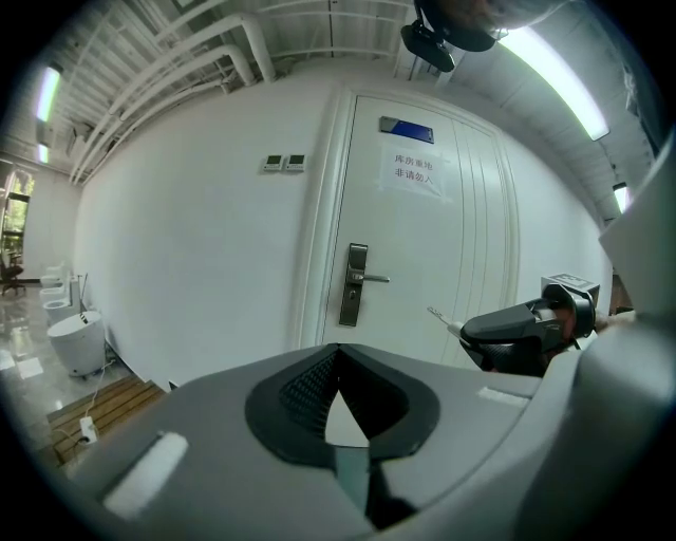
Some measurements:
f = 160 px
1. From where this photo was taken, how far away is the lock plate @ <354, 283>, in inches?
It's about 24.1 in away.
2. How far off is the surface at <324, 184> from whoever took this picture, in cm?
I'd say 60.5 cm.
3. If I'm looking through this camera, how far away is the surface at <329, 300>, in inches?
Depth: 24.6 in.
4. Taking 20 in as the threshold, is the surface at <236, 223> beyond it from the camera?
yes
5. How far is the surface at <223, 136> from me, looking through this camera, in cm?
Around 63.6 cm.
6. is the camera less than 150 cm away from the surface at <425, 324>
yes
